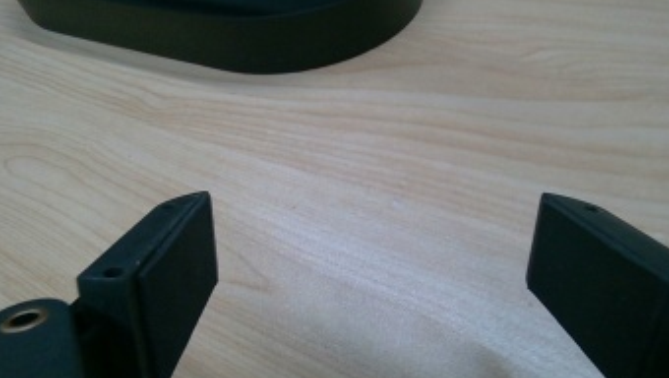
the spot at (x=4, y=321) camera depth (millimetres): 62
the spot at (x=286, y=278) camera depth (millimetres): 140
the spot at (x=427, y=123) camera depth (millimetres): 179
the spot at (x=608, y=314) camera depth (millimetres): 73
